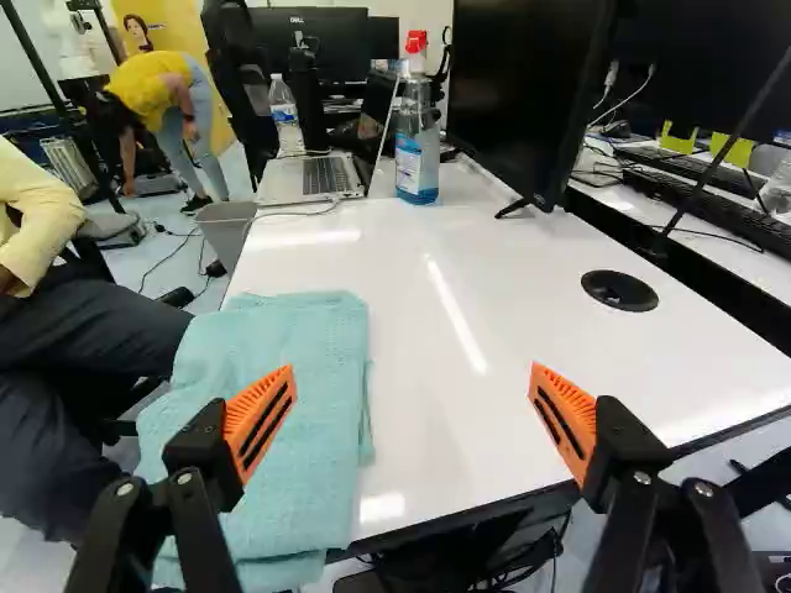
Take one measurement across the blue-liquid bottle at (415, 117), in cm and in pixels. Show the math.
Real span ≈ 6.2 cm
Endpoints: (398, 117), (433, 117)
Span in the image = 433 - 398 = 35 px
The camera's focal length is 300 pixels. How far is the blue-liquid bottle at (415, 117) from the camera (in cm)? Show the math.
Distance from the camera = focal length × real span / span in the image = 300 × 6.2 / 35 = 53.1 cm
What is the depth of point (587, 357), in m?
0.295
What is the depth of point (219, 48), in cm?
112.1
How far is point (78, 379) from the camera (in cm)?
59.3
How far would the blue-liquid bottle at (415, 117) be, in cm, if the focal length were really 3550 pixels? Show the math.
Distance from the camera = focal length × real span / span in the image = 3550 × 6.2 / 35 = 628.9 cm
